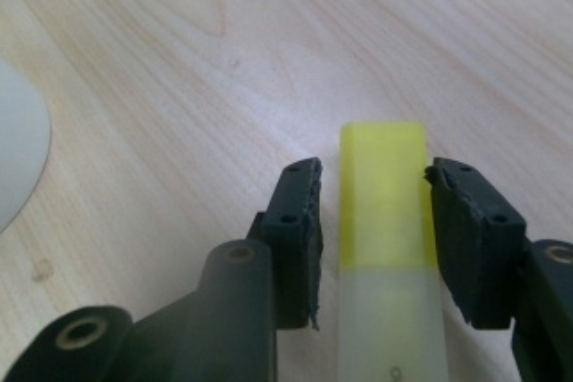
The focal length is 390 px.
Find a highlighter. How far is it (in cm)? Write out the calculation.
Position in the image: (384, 222)
Endpoints: (340, 251), (434, 251)
Size in the image = 434 - 340 = 94 px
Physical size ≈ 2.1 cm
Depth = focal length × physical size / size in the image = 390 × 2.1 / 94 = 8.7 cm
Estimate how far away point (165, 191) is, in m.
0.119
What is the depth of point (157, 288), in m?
0.107
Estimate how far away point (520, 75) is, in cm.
13.4
